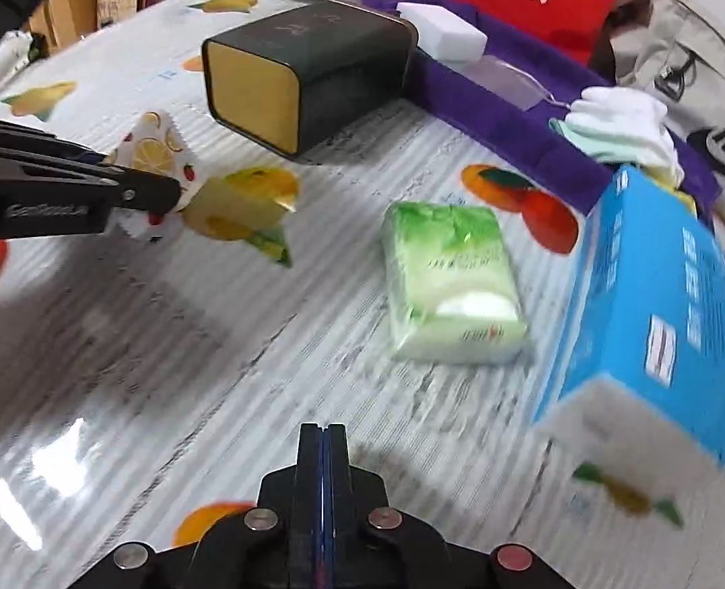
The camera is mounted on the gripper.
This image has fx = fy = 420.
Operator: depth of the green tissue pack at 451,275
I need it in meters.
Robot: Roughly 0.169 meters.
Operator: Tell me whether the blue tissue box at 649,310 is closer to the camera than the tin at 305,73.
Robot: Yes.
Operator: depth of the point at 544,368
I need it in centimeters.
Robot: Roughly 18.1 centimeters.
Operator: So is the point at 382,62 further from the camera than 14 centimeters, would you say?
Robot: Yes.
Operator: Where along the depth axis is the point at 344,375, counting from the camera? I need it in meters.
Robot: Roughly 0.162 meters.
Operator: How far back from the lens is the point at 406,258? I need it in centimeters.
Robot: Roughly 17.3 centimeters.
